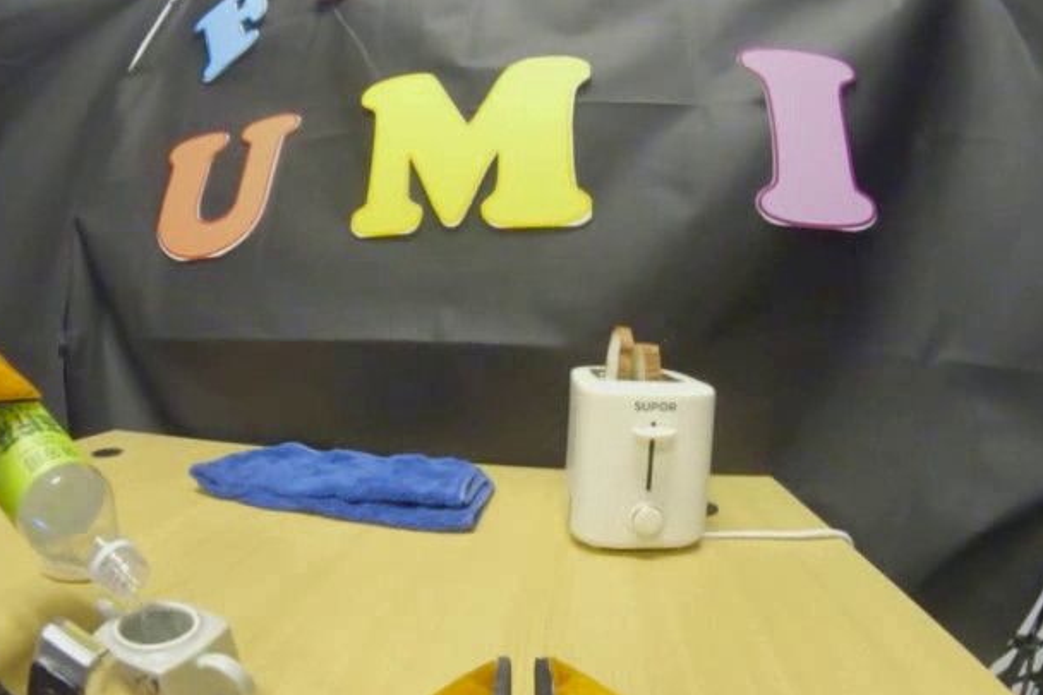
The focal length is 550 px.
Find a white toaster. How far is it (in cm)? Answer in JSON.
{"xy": [637, 424], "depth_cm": 45.5}
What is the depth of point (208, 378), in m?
0.800
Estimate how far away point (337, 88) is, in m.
0.706
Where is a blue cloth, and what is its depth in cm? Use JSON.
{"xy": [415, 493], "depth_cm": 55.6}
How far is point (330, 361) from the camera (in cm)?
75.9
